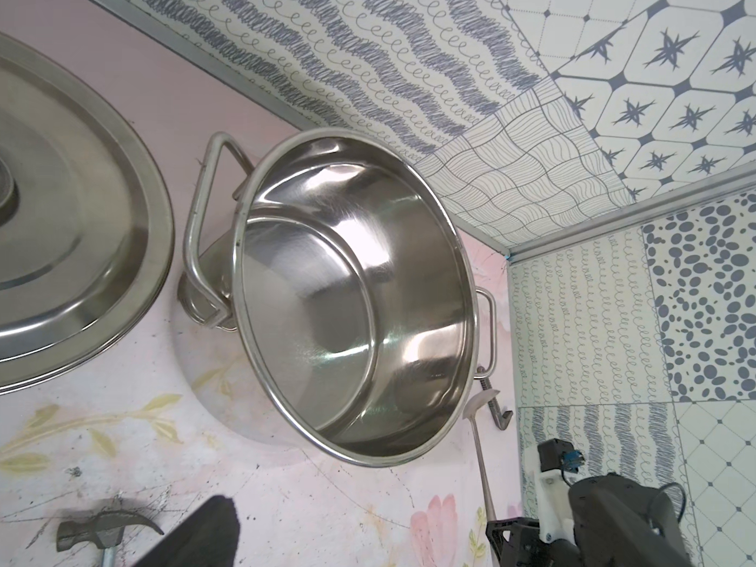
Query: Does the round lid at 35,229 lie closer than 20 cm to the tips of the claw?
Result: Nope.
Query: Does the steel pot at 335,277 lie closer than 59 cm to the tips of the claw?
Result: Yep.
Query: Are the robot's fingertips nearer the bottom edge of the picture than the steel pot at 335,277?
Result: Yep.
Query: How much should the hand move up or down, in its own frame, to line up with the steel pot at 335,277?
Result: 9.3 cm down.
